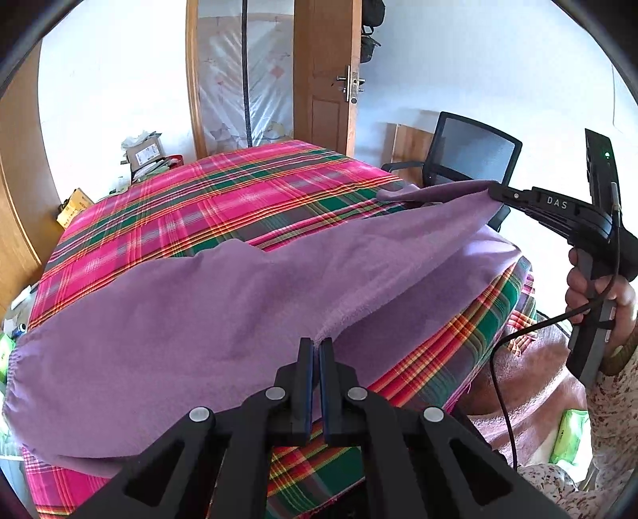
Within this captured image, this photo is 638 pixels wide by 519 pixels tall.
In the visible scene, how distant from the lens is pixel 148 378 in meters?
0.158

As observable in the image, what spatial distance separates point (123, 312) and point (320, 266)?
0.211 metres

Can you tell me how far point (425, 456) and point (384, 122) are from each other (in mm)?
1614

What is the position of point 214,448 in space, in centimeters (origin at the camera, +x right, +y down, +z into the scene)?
(-3.3, 5.4, 6.1)

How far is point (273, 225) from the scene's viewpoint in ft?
1.085

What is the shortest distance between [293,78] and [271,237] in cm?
191.7

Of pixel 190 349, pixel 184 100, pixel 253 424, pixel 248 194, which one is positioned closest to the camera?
pixel 253 424

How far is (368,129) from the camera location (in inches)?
54.04

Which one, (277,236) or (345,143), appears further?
(345,143)

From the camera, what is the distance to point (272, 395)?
3.09 inches

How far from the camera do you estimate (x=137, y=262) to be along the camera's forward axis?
0.907 ft

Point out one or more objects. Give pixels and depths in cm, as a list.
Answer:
- purple cloth (180, 319): 19.8 cm

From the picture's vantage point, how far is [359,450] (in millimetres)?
139

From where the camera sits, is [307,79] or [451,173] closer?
[451,173]

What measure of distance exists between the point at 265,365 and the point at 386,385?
9.4 centimetres

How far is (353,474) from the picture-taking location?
12.7 cm

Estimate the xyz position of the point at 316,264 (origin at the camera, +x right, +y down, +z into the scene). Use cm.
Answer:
(0.0, -1.6, 24.0)

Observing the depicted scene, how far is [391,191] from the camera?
42.4 centimetres
